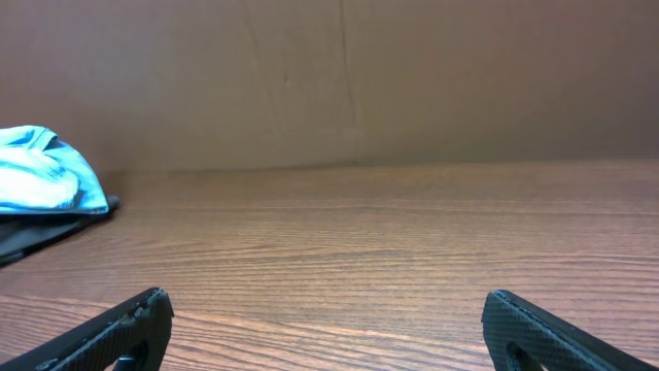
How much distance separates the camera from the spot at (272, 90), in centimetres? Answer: 58.2
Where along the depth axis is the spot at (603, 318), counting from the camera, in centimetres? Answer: 28.2
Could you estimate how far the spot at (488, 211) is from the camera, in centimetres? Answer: 44.7
